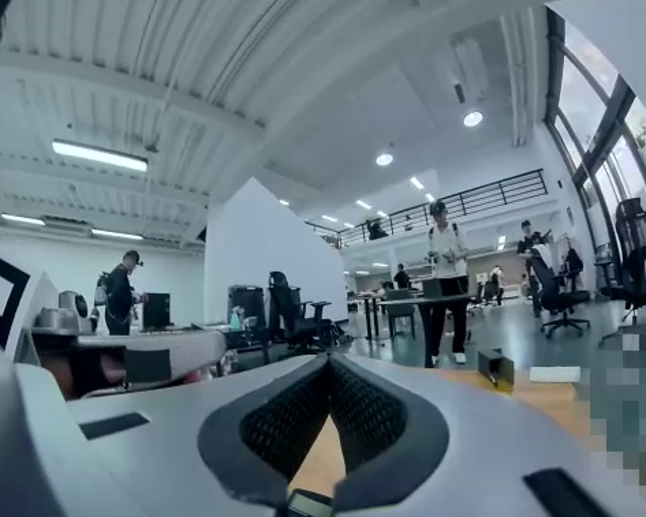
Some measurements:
Input: Is pixel column 451, row 183 set back farther from the camera than pixel column 224, row 233? Return a boolean.
Output: True
Input: So how far away from us is pixel column 419, row 364 in this picture?
Output: 1.9 meters
Input: Give me the range from the camera to pixel column 187, row 191.
Output: 3.0 meters
